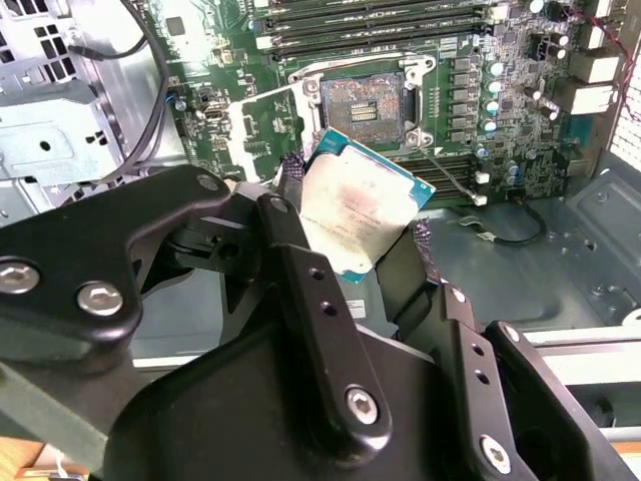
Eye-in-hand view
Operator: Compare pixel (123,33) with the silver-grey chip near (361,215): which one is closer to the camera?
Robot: the silver-grey chip near (361,215)
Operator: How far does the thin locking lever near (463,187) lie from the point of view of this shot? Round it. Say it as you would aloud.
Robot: thirteen inches
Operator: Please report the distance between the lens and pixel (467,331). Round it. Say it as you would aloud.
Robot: four inches
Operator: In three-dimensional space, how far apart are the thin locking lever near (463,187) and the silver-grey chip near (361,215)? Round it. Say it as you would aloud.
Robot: eight inches
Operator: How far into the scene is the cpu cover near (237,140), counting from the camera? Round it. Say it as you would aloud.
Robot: ten inches
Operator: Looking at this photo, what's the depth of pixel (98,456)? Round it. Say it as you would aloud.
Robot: two inches
